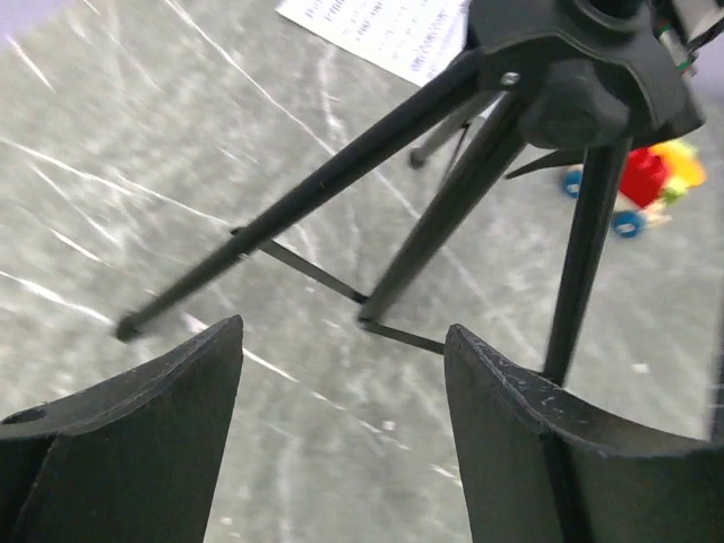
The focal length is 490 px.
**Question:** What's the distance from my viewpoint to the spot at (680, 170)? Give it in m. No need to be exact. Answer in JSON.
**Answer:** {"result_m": 0.51}

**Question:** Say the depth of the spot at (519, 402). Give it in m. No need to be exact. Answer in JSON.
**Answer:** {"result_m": 0.09}

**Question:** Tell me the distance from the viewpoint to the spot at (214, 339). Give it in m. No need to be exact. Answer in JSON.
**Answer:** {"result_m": 0.12}

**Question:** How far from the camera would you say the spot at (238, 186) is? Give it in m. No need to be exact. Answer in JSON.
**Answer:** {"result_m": 0.42}

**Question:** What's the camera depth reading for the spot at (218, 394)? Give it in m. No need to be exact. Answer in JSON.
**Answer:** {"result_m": 0.12}

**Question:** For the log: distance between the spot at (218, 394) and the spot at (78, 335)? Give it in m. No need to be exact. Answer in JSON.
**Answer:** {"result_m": 0.27}

